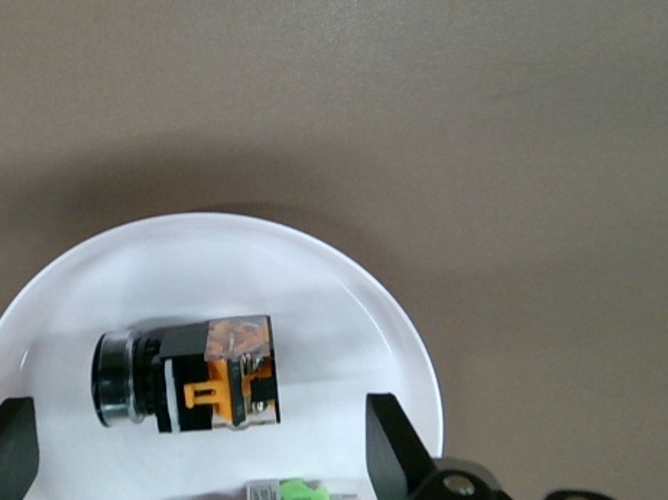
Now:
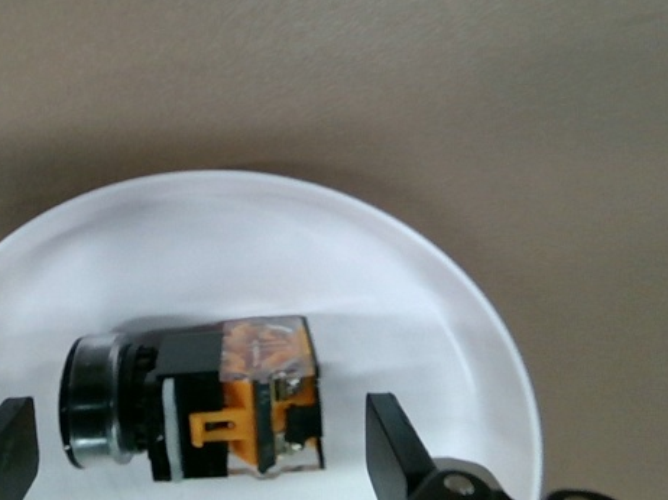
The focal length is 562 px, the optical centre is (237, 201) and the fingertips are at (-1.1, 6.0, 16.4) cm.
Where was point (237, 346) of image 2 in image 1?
[218, 337]
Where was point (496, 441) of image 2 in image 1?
[412, 404]
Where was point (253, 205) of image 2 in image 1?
[230, 235]
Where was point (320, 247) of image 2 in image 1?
[280, 266]
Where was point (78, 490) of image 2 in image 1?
[104, 448]
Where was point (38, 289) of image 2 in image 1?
[73, 299]
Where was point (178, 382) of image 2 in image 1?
[175, 361]
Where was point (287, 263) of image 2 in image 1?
[255, 277]
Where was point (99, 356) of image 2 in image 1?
[119, 346]
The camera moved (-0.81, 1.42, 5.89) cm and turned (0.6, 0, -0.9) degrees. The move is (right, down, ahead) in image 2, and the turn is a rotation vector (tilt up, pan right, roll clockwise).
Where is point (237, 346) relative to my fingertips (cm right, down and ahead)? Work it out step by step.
In image 1: (218, 337)
Lens distortion: small
Without the rotation = (218, 337) rotated by (-0.6, 0, 0.9) degrees = (216, 343)
Disparity in x = 216 − 237 = -21 px
Pixels from centre = 216 − 237 = -21 px
Depth = (focal length × move right − pixels from centre × move ahead) / disparity = (562 × (-0.81) − (-21) × 5.89) / (-21) = (-455.22 − (-123.69)) / (-21) = -331.53 / (-21) = 15.8 cm
Right of the camera = (x − centre x) × depth / focal length = (237 − 237) × 15.8 / 562 = 0.0 cm
Down from the camera = (y − centre y) × depth / focal length = (346 − 201) × 15.8 / 562 = 4.1 cm
Offset = (right, down, depth) − fingertips = (0.0, 4.1, 15.8) − (-1.1, 6.0, 16.4) = (1.1, -1.9, -0.6) cm
If I closed now, would that point be between the fingertips? no
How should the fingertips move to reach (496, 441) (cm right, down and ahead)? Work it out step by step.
In image 1: (412, 404)
Lens distortion: small
Without the rotation = (412, 404) rotated by (-0.6, 0, 0.9) degrees = (409, 413)
Disparity in x = 409 − 496 = -87 px
Pixels from centre = 409 − 237 = 172 px
Depth = (focal length × move right − pixels from centre × move ahead) / disparity = (562 × (-0.81) − 172 × 5.89) / (-87) = (-455.22 − 1013.08) / (-87) = -1468.3 / (-87) = 16.9 cm
Right of the camera ≈ 7.9 cm
Down from the camera ≈ 7.3 cm
Offset = (right, down, depth) − fingertips = (7.9, 7.3, 16.9) − (-1.1, 6.0, 16.4) = (9.0, 1.3, 0.5) cm
If I closed now, would that point be between the fingertips? no
